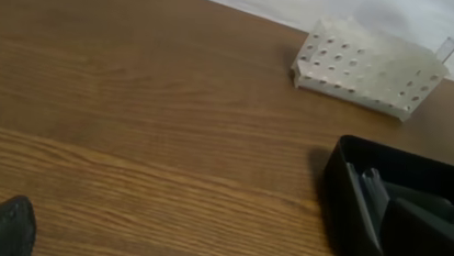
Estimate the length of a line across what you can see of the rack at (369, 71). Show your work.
Physical size ~ 18.7 cm
Edges: (304, 44), (438, 83)
Size in pixels = sqrt((438 - 304)**2 + (83 - 44)**2) = 140 px
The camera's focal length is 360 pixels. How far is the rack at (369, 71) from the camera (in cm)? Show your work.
Distance = focal length * physical size / size in pixels = 360 * 18.7 / 140 = 48.1 cm
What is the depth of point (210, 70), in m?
0.450
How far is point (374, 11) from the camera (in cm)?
62.2
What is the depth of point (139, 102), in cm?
36.5
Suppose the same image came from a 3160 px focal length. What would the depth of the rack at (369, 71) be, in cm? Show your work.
Distance = focal length * physical size / size in pixels = 3160 * 18.7 / 140 = 422.1 cm
